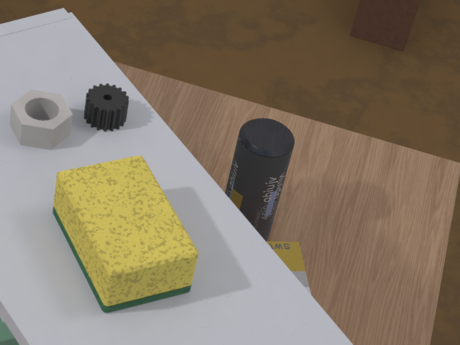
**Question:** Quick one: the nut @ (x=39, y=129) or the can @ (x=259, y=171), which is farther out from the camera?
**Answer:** can

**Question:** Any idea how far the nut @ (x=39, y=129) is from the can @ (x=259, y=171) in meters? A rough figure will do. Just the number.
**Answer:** 0.35

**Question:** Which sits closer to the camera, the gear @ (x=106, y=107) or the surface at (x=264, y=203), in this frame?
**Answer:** gear @ (x=106, y=107)

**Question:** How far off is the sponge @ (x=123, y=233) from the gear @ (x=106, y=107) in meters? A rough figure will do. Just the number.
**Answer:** 0.14

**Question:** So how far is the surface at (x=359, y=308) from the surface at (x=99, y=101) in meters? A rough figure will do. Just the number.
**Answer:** 0.43

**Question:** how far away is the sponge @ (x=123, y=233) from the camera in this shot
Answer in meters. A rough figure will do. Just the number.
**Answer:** 0.86

